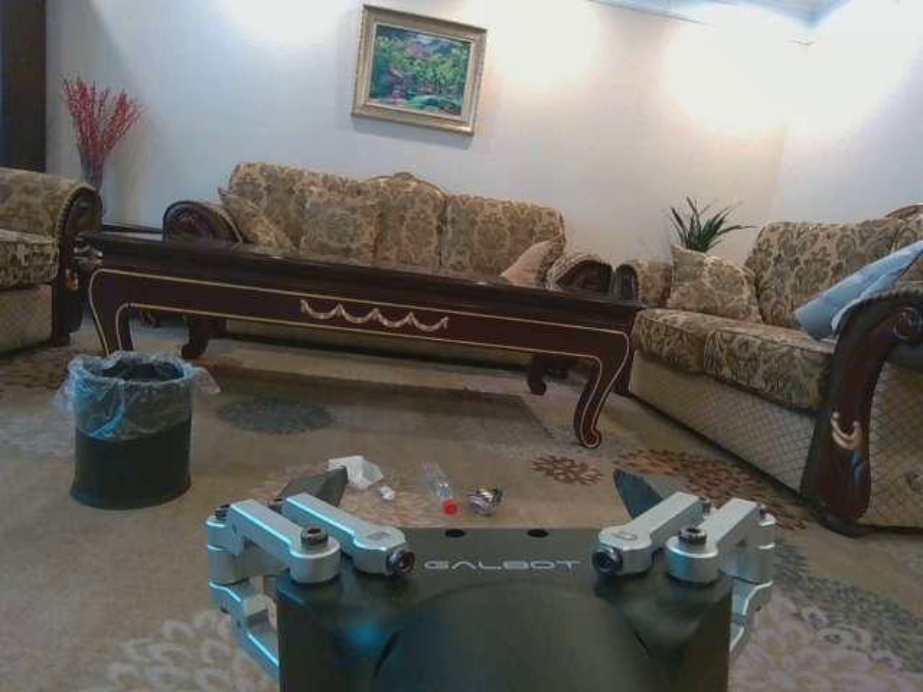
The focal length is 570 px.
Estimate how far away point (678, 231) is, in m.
3.864
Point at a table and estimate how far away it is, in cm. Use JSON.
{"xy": [362, 303], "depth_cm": 173.6}
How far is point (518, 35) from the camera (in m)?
3.609
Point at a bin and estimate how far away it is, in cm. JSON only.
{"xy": [131, 427], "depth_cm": 109.3}
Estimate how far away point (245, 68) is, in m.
3.462
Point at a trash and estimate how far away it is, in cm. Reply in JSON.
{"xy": [439, 486], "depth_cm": 132.0}
